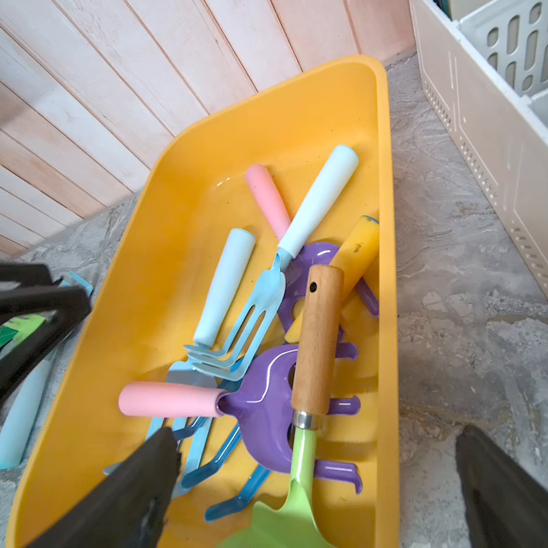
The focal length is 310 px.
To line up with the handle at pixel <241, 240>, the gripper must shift left.
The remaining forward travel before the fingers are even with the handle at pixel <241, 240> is 0.205 m.
